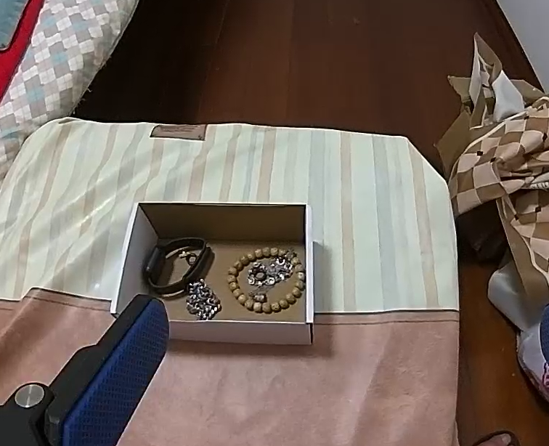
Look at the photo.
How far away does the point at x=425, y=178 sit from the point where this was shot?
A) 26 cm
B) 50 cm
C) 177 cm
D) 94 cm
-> B
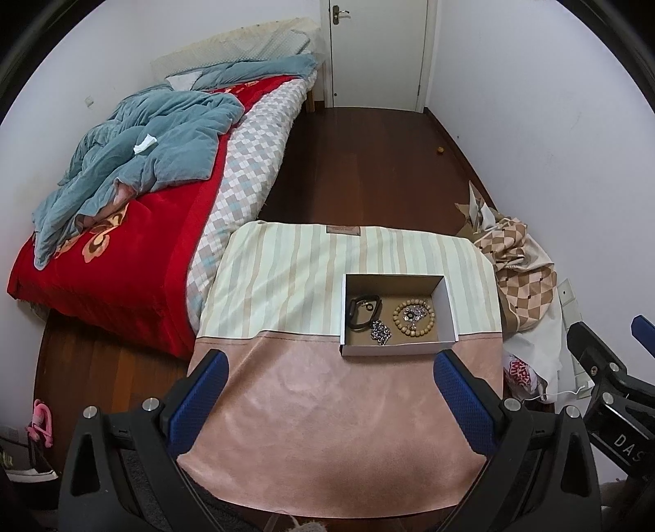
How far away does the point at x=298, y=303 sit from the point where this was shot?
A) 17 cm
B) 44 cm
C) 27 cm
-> B
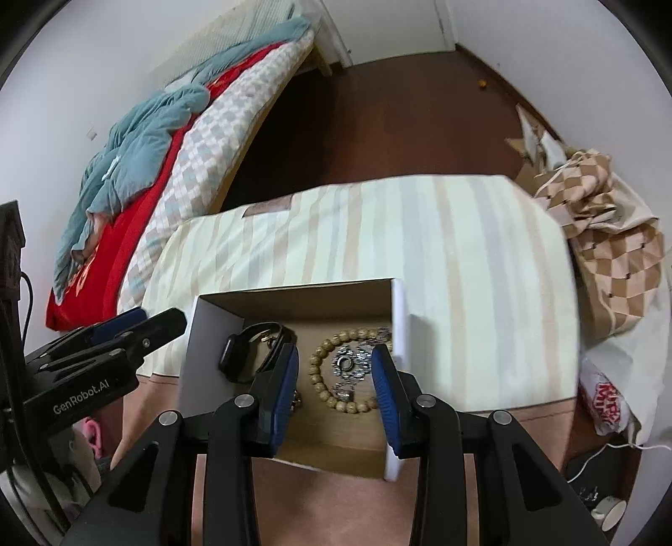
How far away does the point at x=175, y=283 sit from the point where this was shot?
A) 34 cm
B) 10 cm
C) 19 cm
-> A
